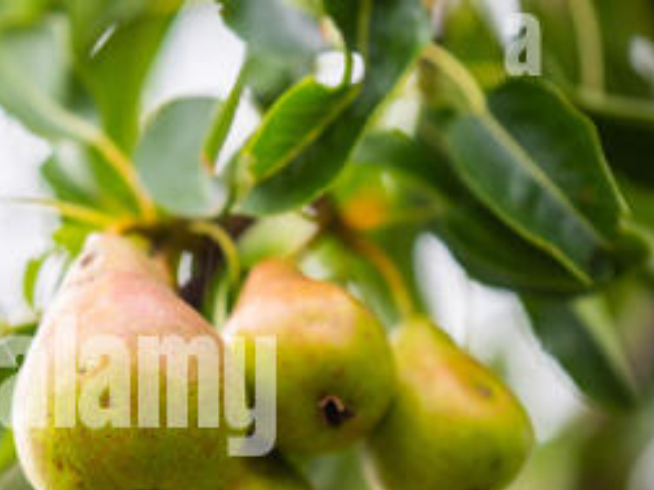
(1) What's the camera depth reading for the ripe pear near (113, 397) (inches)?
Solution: 17.2
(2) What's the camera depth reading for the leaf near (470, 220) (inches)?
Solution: 21.0
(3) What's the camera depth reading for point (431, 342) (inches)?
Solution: 20.7
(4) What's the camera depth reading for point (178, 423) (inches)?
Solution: 17.4
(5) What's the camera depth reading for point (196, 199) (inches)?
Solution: 19.8
